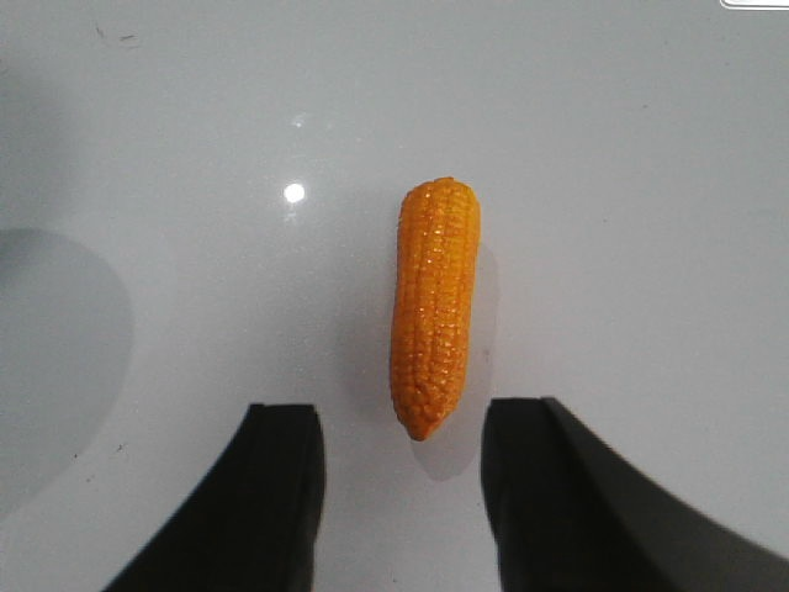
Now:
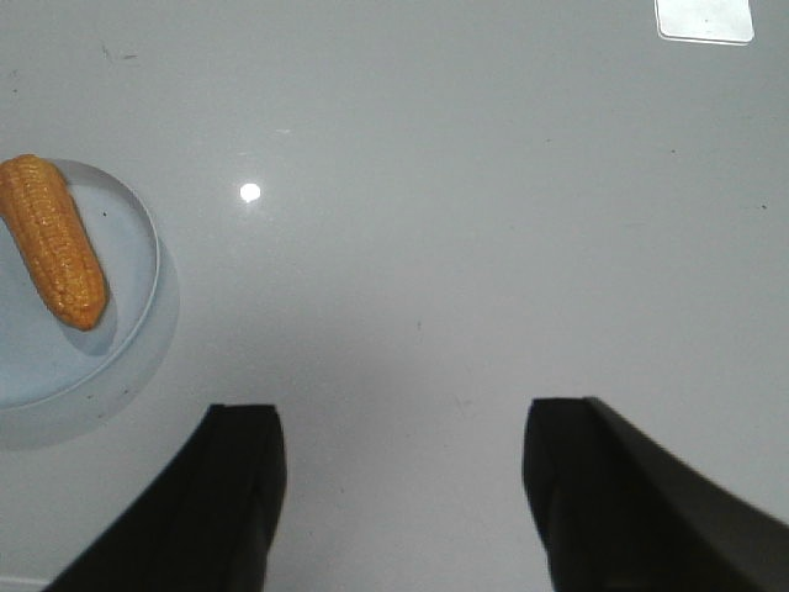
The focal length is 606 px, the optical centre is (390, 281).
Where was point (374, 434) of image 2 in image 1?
[433, 500]
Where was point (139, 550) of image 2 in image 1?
on the gripper
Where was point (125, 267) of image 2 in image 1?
[120, 289]
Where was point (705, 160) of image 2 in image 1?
out of view
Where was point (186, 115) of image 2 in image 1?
[192, 101]
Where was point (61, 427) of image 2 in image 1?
[42, 494]
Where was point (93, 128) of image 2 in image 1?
[83, 124]
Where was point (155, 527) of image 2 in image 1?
on the gripper
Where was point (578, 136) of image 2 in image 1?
[682, 97]
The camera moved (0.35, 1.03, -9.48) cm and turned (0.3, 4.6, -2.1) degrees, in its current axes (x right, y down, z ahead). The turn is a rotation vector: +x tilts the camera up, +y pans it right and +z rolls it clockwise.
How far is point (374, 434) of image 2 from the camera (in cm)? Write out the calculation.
In image 1: (433, 500)
Lens distortion: small
Without the rotation = (433, 500) rotated by (-0.3, -4.6, 2.1) degrees = (376, 504)
Shift in y = 504 - 434 = 70 px
Pixels from centre = 504 - 281 = 223 px
Depth = (focal length * move down - pixels from centre * move ahead) / shift = (606 * 1.03 - 223 * (-9.48)) / 70 = (624.18 - (-2114.04)) / 70 = 2738.22 / 70 = 39.1 cm
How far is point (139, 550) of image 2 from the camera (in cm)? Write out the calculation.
In image 1: it moves with the camera, so can't triangulate
Depth: about 7.6 cm
